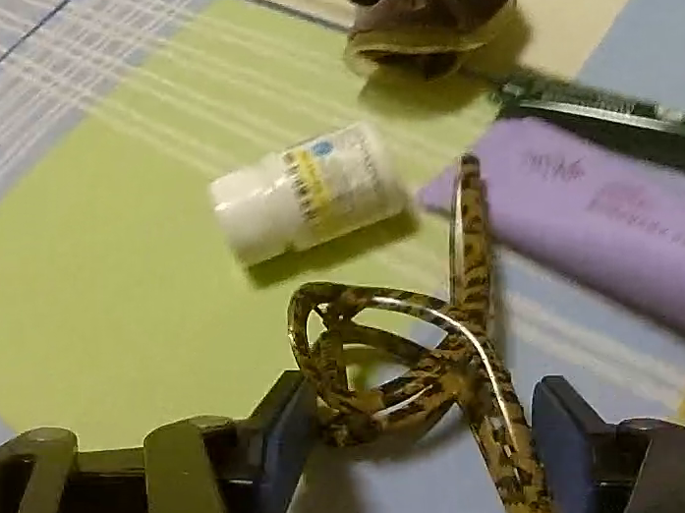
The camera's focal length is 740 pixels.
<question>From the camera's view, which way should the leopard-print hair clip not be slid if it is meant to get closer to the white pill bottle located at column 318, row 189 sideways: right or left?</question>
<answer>Right.</answer>
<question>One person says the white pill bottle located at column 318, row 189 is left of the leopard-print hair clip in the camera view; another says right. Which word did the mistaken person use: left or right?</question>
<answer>Right.</answer>
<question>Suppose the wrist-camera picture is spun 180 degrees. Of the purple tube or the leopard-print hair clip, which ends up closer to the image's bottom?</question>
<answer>The purple tube.</answer>
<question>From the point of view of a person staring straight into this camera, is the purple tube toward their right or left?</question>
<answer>Left.</answer>
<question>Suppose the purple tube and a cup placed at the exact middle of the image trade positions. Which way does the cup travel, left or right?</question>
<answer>Right.</answer>
